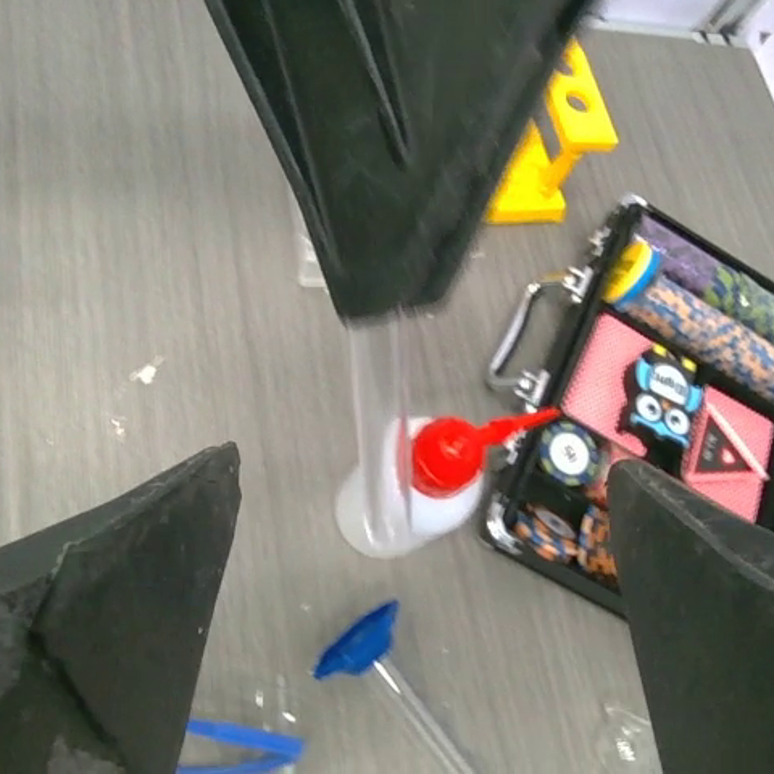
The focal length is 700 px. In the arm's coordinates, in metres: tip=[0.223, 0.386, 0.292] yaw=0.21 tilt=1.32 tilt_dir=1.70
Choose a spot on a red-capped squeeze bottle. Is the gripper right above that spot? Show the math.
Red-capped squeeze bottle: pixel (452, 452)
Going straight down, the gripper lands at: (276, 613)
Offset right in the image: about 0.053 m
Offset up in the image: about 0.053 m
Image right, in the arm's axes = (cos(yaw), sin(yaw)) = (cos(0.21), sin(0.21)) = (0.978, 0.208)
Image up, in the arm's axes = (-sin(yaw), cos(yaw)) = (-0.208, 0.978)
Move = offset right * image right + offset up * image up = 0.053 * (0.978, 0.208) + 0.053 * (-0.208, 0.978) = (0.041, 0.063) m
New position = tip + move = (0.223, 0.386) + (0.041, 0.063) = (0.264, 0.449) m
Distance to move = sqrt(0.041^2 + 0.063^2) = 0.075 m
Lined up (within 0.02 m)? 0.075 >= 0.02, so no
